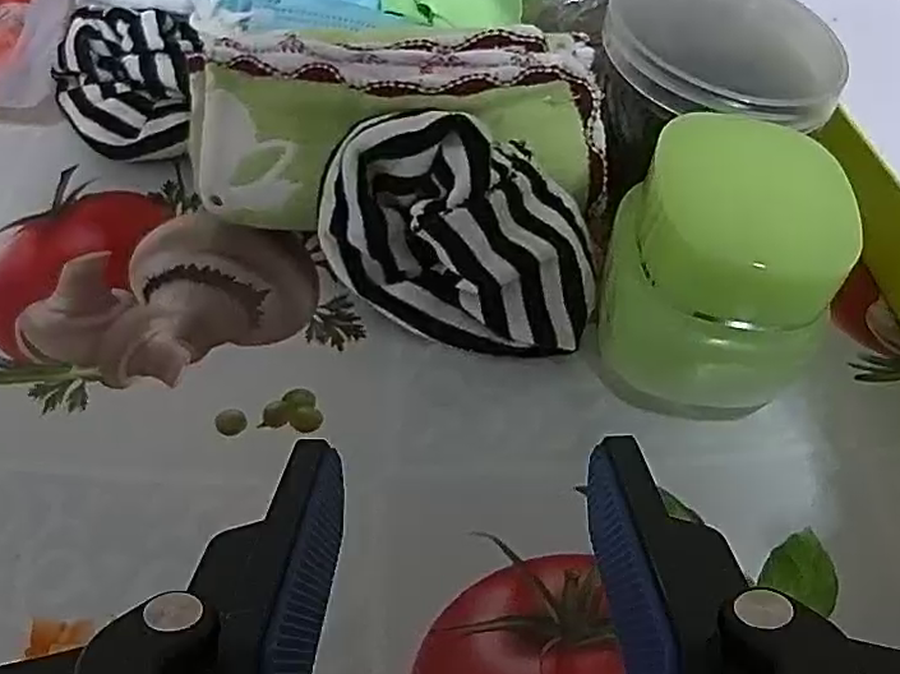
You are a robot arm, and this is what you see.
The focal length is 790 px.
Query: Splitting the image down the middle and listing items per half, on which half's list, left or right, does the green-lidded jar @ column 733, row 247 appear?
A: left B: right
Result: B
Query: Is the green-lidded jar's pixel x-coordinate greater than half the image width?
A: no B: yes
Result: B
